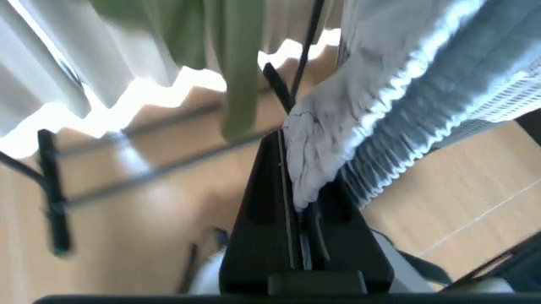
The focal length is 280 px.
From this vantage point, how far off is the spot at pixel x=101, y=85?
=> 739 millimeters
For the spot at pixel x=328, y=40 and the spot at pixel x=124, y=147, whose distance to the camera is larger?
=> the spot at pixel x=328, y=40
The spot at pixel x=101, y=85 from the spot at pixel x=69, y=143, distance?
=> 209 millimeters
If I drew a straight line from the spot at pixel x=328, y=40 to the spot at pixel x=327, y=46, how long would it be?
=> 45 millimeters
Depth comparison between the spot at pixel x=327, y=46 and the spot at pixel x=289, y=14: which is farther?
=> the spot at pixel x=327, y=46
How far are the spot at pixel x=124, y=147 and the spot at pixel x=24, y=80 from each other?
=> 277 millimeters
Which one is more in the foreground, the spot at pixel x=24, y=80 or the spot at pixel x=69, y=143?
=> the spot at pixel x=24, y=80
